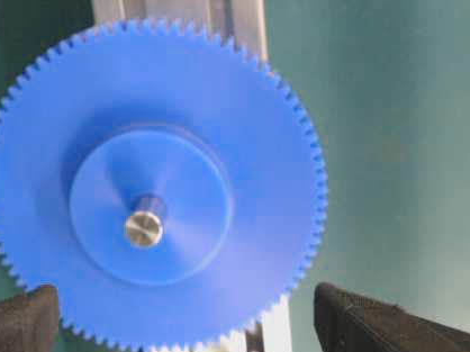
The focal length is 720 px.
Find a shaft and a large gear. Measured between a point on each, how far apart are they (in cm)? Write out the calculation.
Shaft: pixel (144, 228), depth ≈ 22.7 cm
Large gear: pixel (154, 186), depth ≈ 23.8 cm
Offset in the image plane ≈ 1.5 cm
Depth offset = 23.8 − 22.7 = 1.1 cm
Total distance = √(offset in the image plane² + depth offset²) = √(1.5² + 1.1²) = 1.9 cm
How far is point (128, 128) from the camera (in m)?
0.24
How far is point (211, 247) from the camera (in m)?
0.25
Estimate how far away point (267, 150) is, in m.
0.24
